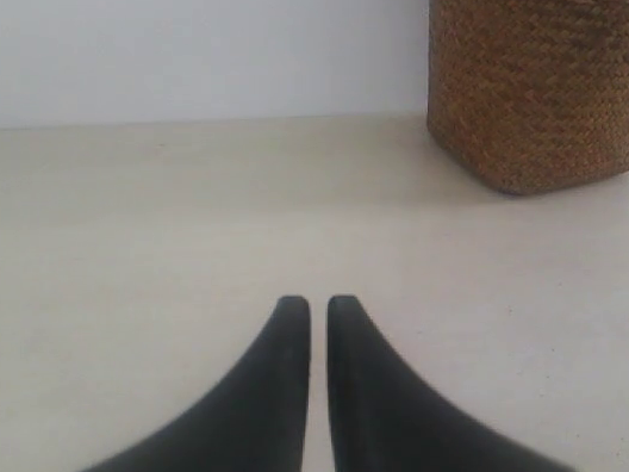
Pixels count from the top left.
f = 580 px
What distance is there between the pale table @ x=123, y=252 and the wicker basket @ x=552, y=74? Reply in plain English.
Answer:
Just about 36.5 centimetres.
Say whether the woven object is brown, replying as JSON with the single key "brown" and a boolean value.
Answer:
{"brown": true}
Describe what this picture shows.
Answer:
Two dark gripper fingers reach over a mostly empty pale surface, with a brown woven basket at the upper right and a whitish wall behind.
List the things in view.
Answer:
Woven basket, pale surface, wall, gripper fingers
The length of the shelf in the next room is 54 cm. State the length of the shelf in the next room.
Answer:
54 cm
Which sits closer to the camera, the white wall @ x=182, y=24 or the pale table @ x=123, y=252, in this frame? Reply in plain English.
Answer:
The pale table sits closer.
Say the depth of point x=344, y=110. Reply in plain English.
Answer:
I'd estimate 67.9 centimetres.
